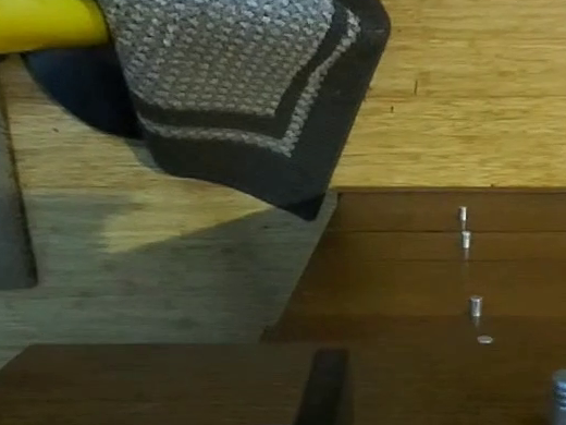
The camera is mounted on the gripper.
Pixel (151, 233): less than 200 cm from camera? Yes
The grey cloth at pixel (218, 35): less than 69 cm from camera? No
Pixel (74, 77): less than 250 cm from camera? Yes
